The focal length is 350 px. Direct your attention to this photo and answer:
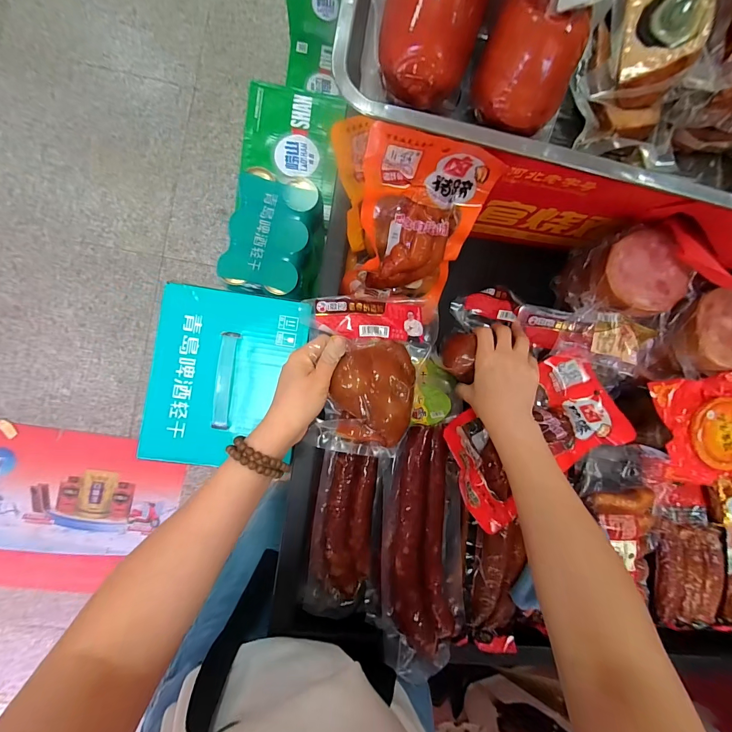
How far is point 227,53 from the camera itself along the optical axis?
50.40 inches

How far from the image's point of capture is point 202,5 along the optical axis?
1275mm

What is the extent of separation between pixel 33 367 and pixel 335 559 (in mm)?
1281

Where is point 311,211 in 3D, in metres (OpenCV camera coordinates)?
(-0.087, -0.244, 0.550)

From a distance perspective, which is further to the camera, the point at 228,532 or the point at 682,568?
the point at 682,568

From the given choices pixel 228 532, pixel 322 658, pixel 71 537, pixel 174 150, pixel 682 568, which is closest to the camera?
pixel 228 532

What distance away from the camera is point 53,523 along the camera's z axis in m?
1.102

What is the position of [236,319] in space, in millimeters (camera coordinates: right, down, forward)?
(-153, -55, 412)

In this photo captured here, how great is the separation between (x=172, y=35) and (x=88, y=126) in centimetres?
45.0

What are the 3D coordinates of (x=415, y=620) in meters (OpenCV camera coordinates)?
(0.055, 0.280, 0.384)

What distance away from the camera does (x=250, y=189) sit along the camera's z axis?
53.5 centimetres

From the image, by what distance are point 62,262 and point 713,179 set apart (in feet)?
5.199

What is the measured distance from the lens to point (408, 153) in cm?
30.4

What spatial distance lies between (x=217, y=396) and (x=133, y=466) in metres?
0.996

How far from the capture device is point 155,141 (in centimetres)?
123.5

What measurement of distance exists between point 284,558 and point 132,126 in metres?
1.544

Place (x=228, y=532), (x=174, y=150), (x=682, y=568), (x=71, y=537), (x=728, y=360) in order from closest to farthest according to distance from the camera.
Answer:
1. (x=228, y=532)
2. (x=728, y=360)
3. (x=682, y=568)
4. (x=71, y=537)
5. (x=174, y=150)

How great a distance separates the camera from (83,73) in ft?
4.033

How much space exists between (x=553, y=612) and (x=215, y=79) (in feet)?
5.723

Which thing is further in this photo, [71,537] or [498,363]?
[71,537]

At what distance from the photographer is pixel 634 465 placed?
473 millimetres

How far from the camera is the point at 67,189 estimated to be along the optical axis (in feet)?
3.901

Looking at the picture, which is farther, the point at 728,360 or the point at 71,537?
the point at 71,537
